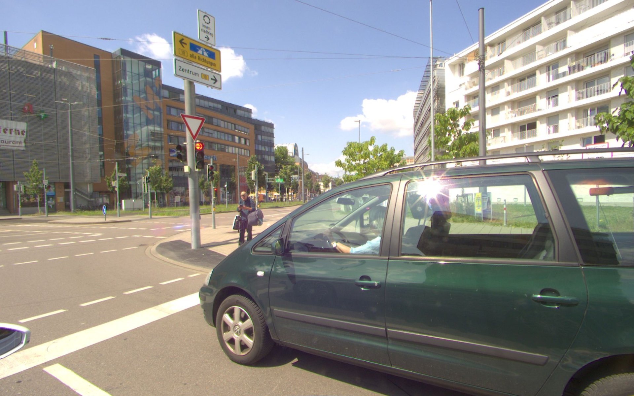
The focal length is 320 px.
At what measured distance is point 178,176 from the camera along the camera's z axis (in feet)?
248

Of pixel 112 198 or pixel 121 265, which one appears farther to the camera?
pixel 112 198

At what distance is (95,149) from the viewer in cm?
6111

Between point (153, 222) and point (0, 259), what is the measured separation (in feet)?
39.6

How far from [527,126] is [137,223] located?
1684 inches

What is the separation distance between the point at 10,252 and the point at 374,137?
22.6 m

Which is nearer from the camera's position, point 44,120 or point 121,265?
point 121,265

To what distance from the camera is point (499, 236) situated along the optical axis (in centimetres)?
331

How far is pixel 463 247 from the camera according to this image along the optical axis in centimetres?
348

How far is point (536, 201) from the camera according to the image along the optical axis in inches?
112

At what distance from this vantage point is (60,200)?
172 feet

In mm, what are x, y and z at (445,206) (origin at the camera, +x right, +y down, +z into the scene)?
(1224, 26, 3089)

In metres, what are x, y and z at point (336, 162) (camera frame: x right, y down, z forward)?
(1.52, -3.21, 26.23)

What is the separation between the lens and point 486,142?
46.6ft

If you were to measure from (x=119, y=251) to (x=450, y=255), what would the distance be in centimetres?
1007

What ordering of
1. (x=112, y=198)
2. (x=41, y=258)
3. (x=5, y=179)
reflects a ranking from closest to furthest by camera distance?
1. (x=41, y=258)
2. (x=5, y=179)
3. (x=112, y=198)

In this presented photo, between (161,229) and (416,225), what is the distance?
1671cm

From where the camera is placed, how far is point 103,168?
62.3m

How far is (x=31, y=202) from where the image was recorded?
49318 millimetres

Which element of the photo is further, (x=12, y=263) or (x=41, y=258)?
(x=41, y=258)

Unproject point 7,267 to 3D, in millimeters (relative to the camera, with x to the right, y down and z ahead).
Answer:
(-7272, 1422, 7615)

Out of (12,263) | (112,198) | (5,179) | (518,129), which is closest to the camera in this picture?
(12,263)

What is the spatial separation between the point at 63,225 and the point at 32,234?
17.6 feet
